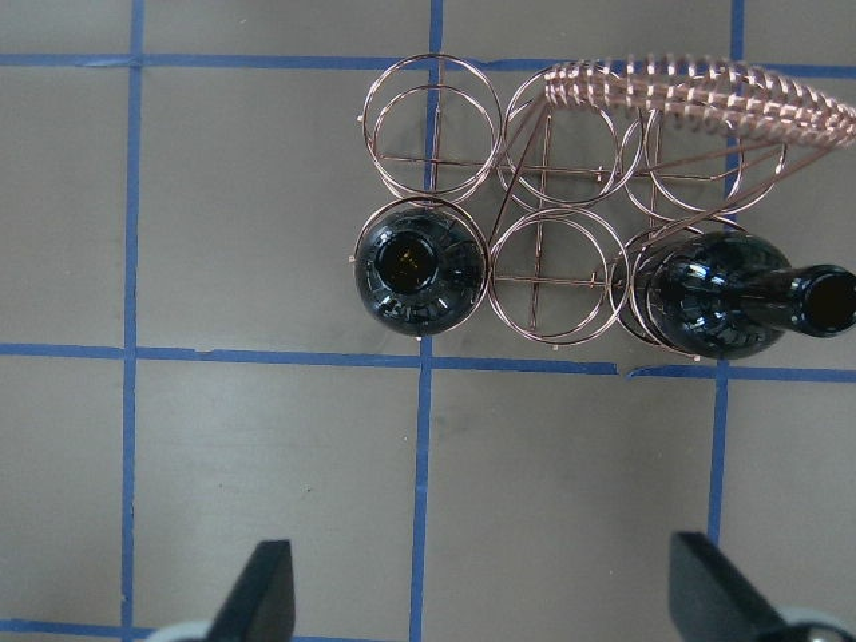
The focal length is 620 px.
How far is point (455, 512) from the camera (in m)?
0.508
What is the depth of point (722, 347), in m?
0.331
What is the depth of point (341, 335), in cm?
50.5
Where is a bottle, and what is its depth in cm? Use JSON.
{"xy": [720, 294], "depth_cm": 31.4}
